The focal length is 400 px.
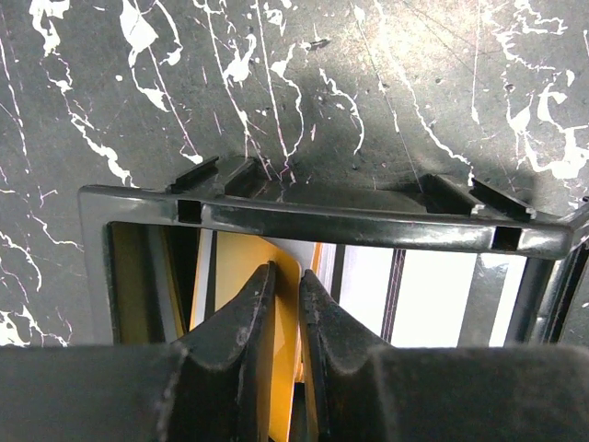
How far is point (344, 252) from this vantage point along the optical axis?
0.168 metres

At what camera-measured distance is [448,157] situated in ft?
0.586

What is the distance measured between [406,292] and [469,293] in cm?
2.7

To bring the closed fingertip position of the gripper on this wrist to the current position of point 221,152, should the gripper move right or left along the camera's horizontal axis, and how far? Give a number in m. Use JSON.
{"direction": "left", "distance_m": 0.031}

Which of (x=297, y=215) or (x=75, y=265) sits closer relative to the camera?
(x=297, y=215)

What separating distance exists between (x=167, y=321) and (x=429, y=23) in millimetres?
162

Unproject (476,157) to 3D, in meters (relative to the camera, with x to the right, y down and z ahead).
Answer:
(0.081, -0.029, 0.178)

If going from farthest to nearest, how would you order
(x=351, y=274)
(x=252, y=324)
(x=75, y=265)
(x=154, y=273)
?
(x=75, y=265)
(x=351, y=274)
(x=154, y=273)
(x=252, y=324)

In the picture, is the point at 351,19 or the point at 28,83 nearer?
the point at 351,19

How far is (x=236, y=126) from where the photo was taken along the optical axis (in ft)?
0.603

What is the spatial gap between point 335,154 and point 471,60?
6.9cm

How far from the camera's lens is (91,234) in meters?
0.121

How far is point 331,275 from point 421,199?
0.052m

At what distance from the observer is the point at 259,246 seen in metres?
0.143

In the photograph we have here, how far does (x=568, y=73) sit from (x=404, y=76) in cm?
6.7

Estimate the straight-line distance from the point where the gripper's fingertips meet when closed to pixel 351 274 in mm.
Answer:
35

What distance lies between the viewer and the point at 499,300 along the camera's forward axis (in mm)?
168

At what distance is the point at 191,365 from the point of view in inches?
1.33

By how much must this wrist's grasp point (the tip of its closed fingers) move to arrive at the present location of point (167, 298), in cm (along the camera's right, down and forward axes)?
(-4.7, 1.1, 0.7)

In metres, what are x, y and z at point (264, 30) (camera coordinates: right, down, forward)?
(-0.013, -0.081, 0.171)

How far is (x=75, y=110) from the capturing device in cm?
18.9

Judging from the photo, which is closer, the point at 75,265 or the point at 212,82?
the point at 212,82

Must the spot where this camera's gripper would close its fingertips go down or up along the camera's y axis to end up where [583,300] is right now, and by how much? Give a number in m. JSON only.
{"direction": "down", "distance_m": 0.020}

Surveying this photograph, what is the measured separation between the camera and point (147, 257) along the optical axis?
0.462ft

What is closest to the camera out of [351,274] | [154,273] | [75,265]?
[154,273]

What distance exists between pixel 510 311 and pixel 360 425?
0.526ft

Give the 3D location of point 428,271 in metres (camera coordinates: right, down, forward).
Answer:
(0.058, 0.022, 0.171)
